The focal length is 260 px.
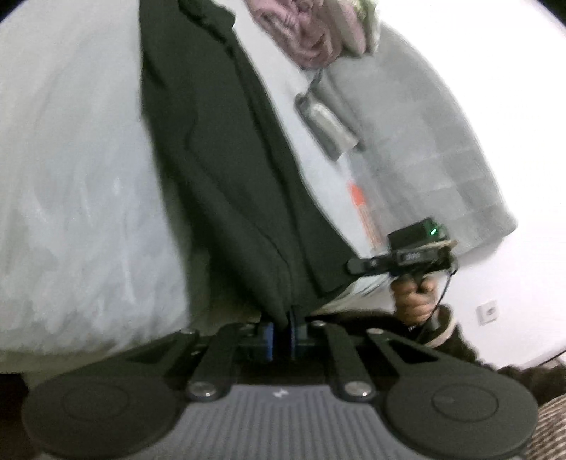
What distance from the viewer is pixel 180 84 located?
0.573 feet

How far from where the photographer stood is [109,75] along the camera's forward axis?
0.112 meters

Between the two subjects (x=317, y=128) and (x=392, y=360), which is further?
(x=317, y=128)

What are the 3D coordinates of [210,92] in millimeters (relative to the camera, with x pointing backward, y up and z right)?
(-215, 150, -67)

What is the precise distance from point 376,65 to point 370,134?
45.4 cm

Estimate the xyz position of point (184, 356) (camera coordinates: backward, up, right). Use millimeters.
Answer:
(-81, -36, -32)

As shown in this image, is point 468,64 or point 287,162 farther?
point 468,64

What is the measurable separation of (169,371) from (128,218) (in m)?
0.076

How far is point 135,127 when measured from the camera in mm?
127

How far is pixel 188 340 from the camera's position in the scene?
0.089m

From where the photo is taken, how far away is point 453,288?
36.92 inches

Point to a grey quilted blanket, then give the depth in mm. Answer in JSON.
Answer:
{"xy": [442, 149], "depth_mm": 902}

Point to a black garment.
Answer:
(226, 184)

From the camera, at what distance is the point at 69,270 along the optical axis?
0.076m

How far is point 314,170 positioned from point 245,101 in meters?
0.229

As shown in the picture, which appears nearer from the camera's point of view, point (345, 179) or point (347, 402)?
point (347, 402)

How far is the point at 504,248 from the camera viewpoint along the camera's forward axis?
864 millimetres

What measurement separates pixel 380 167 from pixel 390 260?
761 mm

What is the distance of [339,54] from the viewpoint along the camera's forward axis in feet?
3.383
